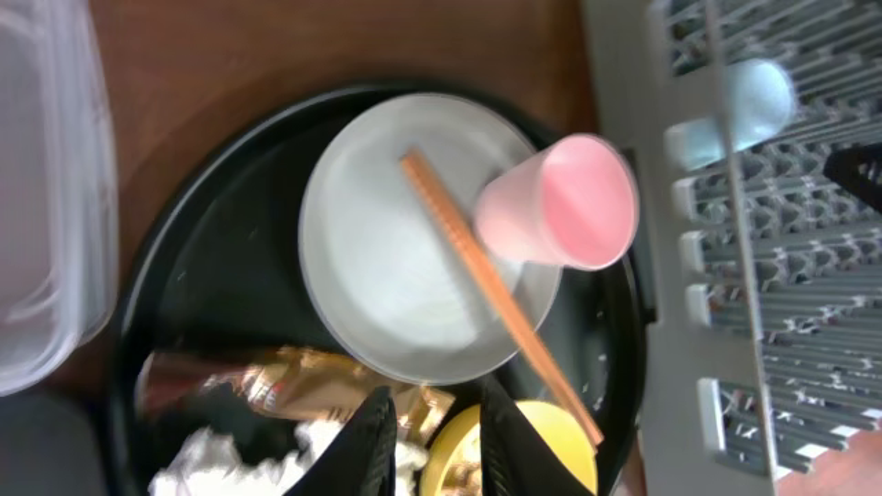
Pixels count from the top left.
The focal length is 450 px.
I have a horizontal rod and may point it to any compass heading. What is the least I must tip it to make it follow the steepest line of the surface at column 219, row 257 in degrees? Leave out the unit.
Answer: 1
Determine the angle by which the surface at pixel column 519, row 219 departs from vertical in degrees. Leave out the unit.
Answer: 9
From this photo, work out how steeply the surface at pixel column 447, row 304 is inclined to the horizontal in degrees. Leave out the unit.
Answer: 1
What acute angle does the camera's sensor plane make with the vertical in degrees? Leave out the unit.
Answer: 64
